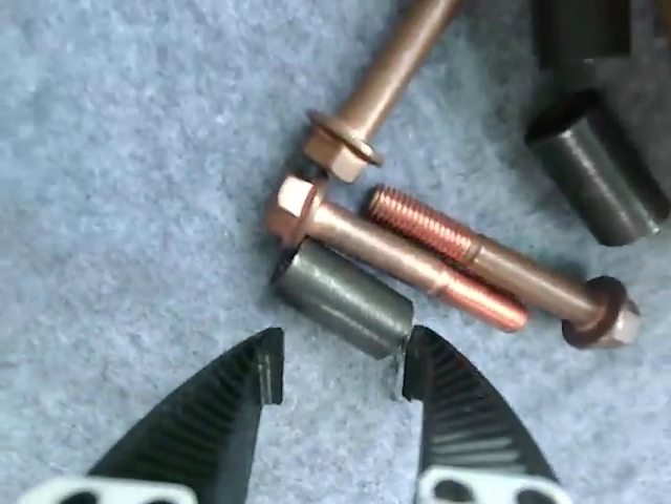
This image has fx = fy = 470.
Q: Find the depth of the copper bolt at pixel (404,268). I need it in millimetres.
A: 129 mm
Q: How far off is the short dark sleeve at pixel (345,299) from whoever took this picture? I need it in millimetres.
A: 124 mm
Q: I want to know how far the surface at (353,69) is from the camera. I need it in millimetres.
A: 127 mm
Q: What's the front-to-back distance from the surface at (204,454) to the surface at (275,302), relative to the camera? I need it in millimetres.
A: 59 mm
Q: Need to know if the surface at (649,326) is further from the camera than the surface at (601,125).
A: yes
